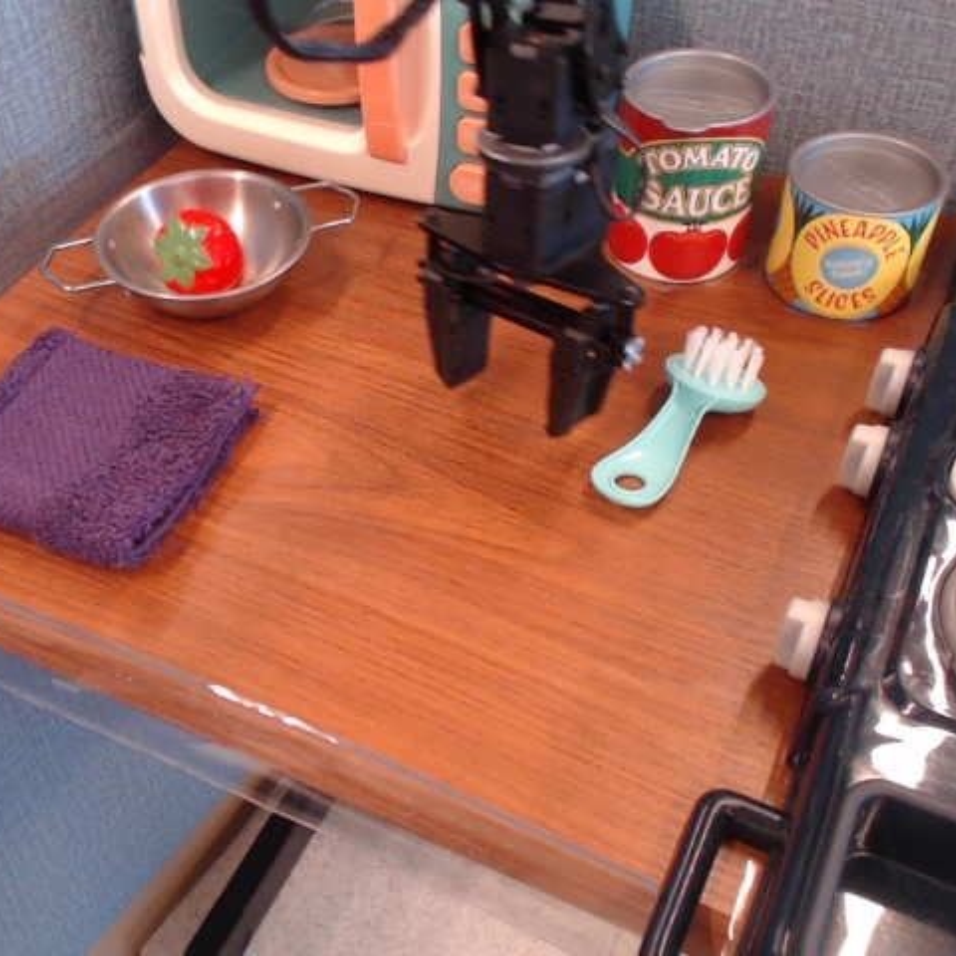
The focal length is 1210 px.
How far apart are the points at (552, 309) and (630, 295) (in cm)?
3.8
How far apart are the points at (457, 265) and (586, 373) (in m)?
0.07
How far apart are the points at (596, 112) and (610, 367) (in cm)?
9.8
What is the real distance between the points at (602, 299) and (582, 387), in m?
0.03
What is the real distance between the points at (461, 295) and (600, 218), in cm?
6.2
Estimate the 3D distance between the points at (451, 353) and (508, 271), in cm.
5.5
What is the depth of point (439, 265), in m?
0.48
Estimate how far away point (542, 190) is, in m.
0.42
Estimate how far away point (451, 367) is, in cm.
49.6
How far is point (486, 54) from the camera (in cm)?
42.0
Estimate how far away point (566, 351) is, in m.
0.45
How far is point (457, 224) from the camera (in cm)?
47.5
